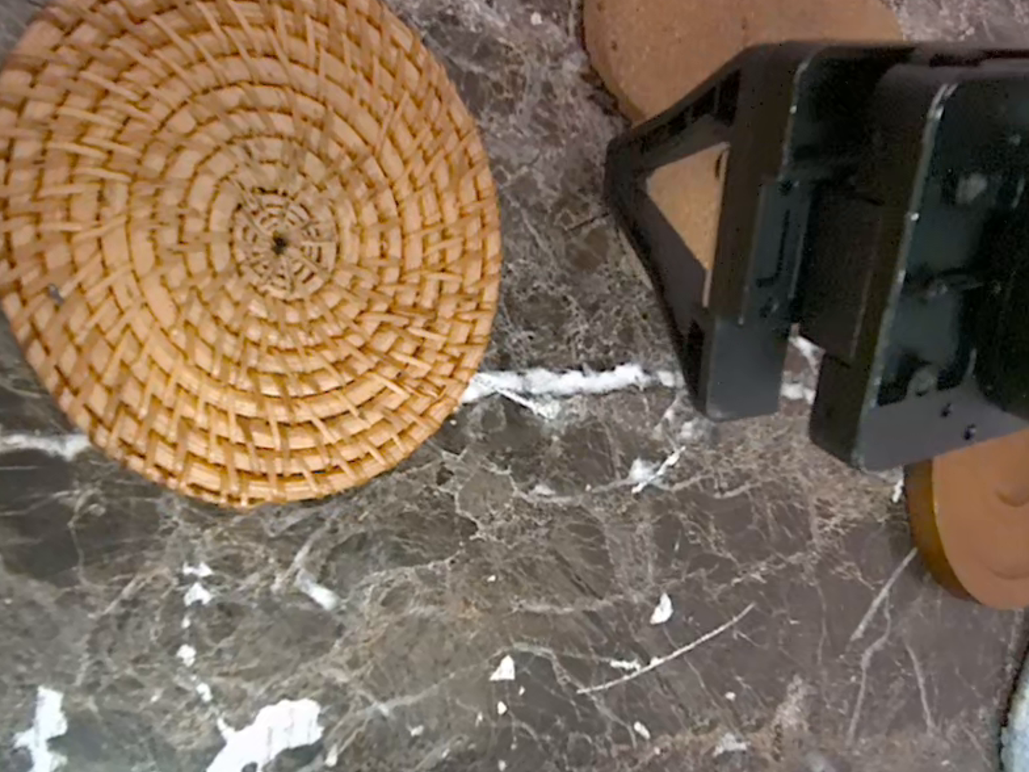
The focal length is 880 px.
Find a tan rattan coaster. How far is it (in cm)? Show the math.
Position in the image: (239, 192)
Opposite edges: (11, 319), (473, 121)
Span in the image = √((473 - 11)² + (319 - 121)²) = 503 px
Actual span ≈ 10.4 cm
Depth = focal length · actual span / span in the image = 880 · 10.4 / 503 = 18.2 cm
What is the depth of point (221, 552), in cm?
19.1
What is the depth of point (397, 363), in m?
0.201
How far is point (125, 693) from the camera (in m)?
0.183
